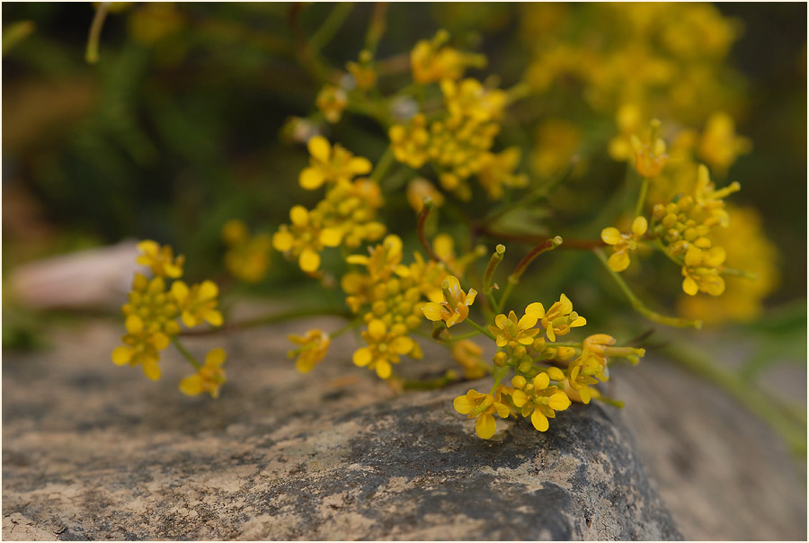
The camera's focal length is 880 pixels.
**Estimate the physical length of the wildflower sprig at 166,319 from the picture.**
Probably 0.032 m.

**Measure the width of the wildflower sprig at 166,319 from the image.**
It's about 0.023 m across.

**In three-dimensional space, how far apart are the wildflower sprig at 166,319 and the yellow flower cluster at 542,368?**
Straight line: 0.074 m.

